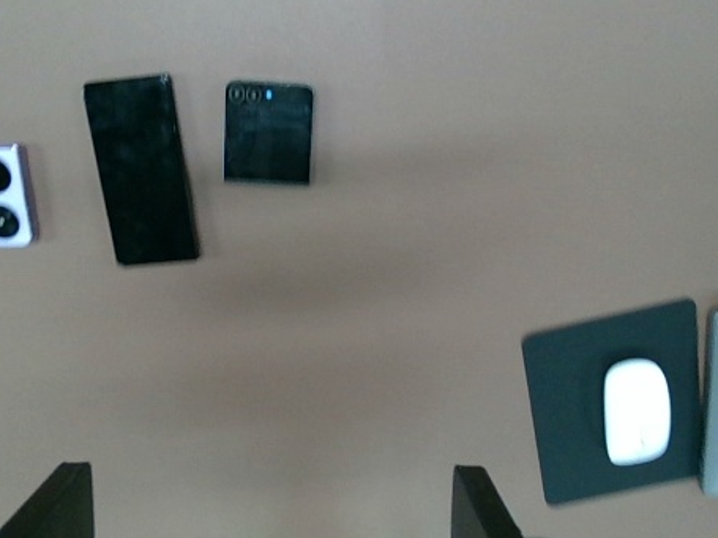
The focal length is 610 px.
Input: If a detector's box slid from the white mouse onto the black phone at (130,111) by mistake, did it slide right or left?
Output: left
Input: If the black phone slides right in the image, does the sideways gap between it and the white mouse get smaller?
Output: yes
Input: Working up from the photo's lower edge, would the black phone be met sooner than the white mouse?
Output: no
